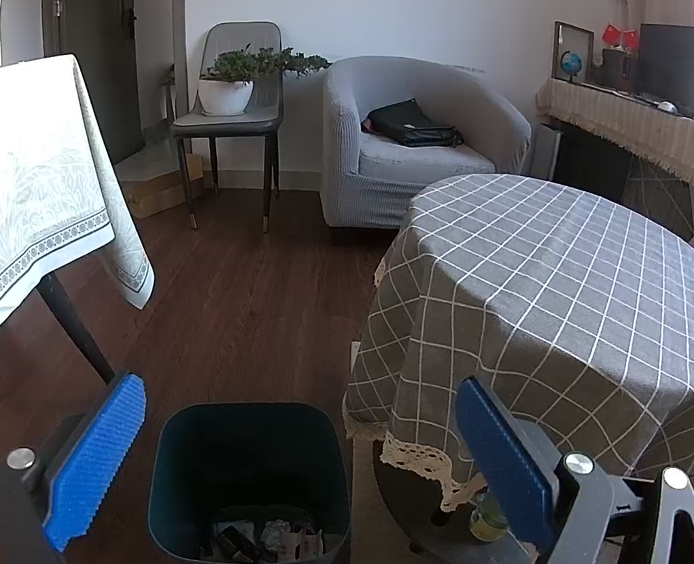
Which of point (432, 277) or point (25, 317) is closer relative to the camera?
point (432, 277)

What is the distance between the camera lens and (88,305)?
1.065 meters

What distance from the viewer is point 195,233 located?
4.935 ft

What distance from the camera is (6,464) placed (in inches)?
2.23

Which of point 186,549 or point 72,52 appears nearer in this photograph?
point 186,549

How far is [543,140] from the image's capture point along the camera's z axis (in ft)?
5.455

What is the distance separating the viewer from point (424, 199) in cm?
48.9

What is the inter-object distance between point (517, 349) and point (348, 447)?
0.578 metres

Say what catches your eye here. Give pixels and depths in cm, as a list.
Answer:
- dark teal trash bin (250,492): 61.3 cm
- grey armchair (426,161): 126.4 cm
- potted plant (235,86): 135.7 cm

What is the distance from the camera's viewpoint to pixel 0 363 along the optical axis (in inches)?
31.25

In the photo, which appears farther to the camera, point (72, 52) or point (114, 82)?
point (114, 82)

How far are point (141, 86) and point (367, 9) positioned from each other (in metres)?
1.846

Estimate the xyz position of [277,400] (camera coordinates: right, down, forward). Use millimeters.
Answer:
(-151, 264, 861)

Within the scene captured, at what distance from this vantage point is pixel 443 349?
13.74 inches

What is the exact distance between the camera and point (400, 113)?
1.523 metres

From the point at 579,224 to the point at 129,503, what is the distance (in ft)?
2.873

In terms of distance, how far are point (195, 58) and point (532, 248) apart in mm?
1783

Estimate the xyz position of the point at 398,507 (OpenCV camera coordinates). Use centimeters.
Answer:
(8.5, 33.8, 53.5)
